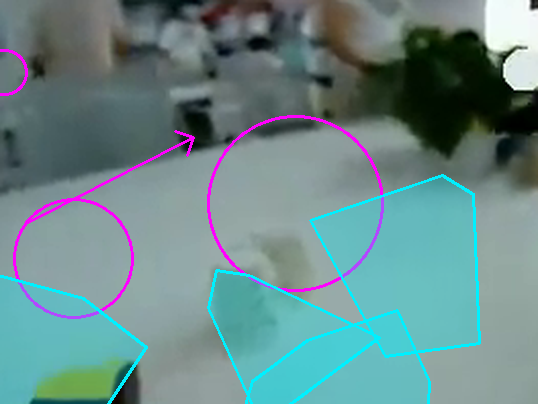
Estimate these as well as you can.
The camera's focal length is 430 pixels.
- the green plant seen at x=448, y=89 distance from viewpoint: 27.4 inches
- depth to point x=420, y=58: 29.1 inches
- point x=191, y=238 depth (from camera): 25.3 inches
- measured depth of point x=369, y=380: 13.1 inches
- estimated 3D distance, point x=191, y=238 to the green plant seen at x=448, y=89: 19.5 inches
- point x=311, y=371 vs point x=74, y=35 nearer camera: point x=311, y=371
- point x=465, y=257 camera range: 20.1 inches
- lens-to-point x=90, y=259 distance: 23.4 inches
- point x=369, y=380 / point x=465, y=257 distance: 10.1 inches
